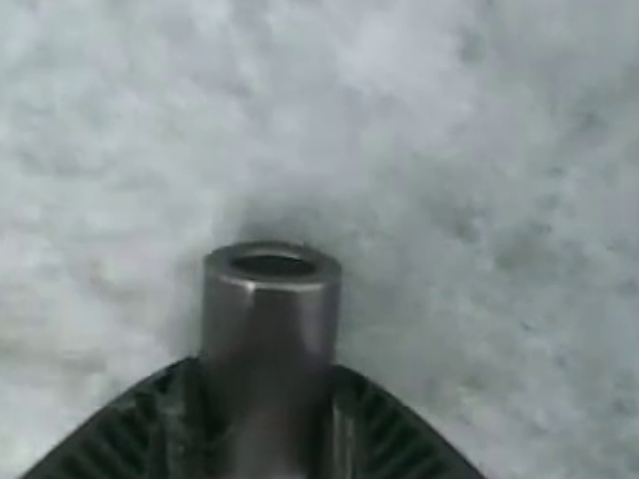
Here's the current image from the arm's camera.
Query: i need the depth for the spot at (73, 466)
Result: 10 cm
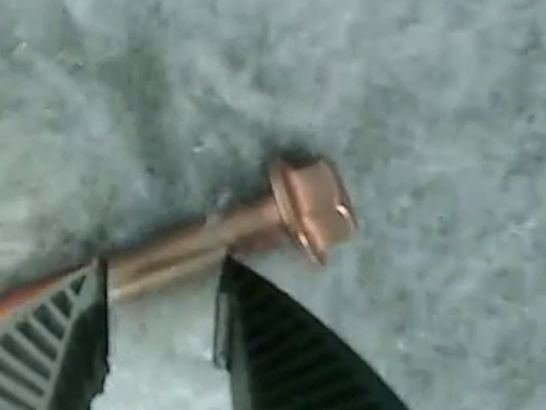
Query: i need the depth for the bolt at (235, 241)
Result: 14 cm
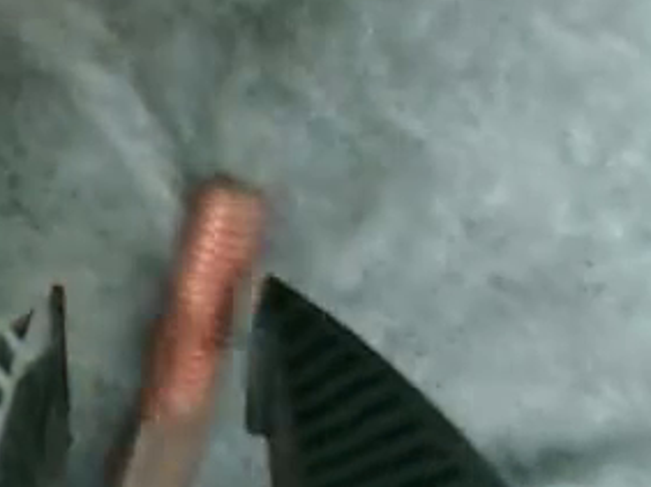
Query: i need the depth for the copper bolt at (195, 285)
Result: 12 cm
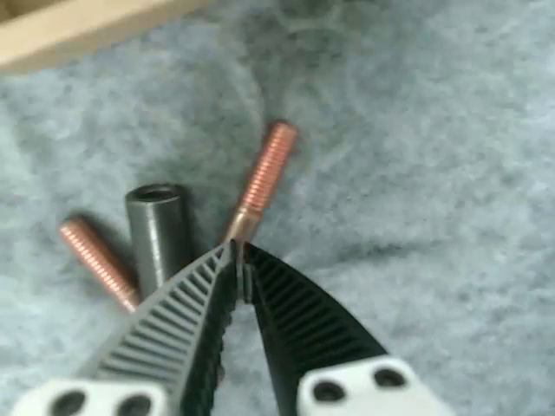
Query: i need the depth for the spot at (95, 190)
Result: 12 cm
